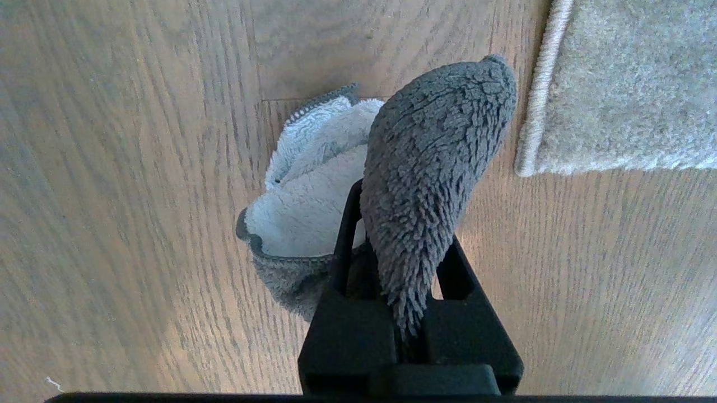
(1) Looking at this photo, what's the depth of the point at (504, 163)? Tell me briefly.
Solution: The camera sees the point at (504, 163) at a depth of 22.8 cm.
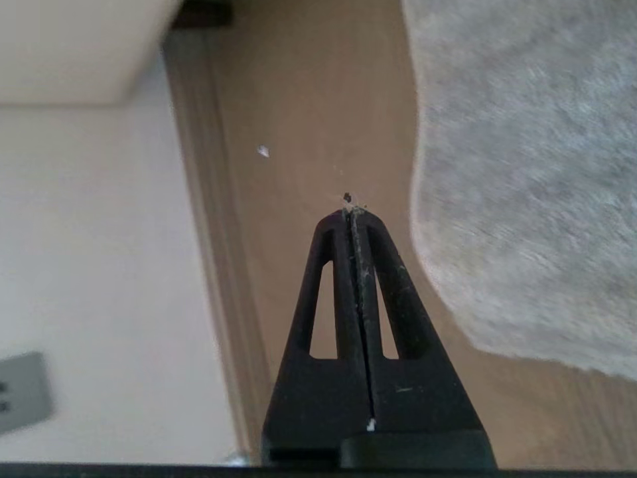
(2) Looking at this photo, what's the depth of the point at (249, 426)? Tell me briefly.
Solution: The camera sees the point at (249, 426) at a depth of 64.8 cm.
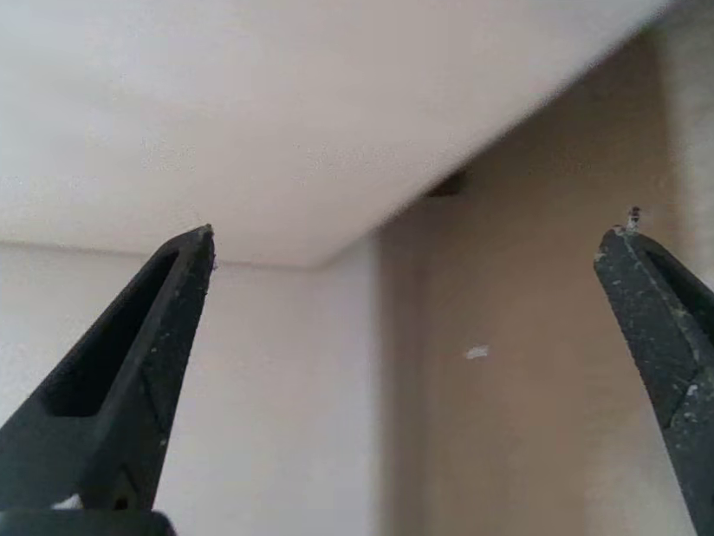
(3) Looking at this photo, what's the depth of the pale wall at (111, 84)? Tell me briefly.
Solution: The camera sees the pale wall at (111, 84) at a depth of 31.3 cm.
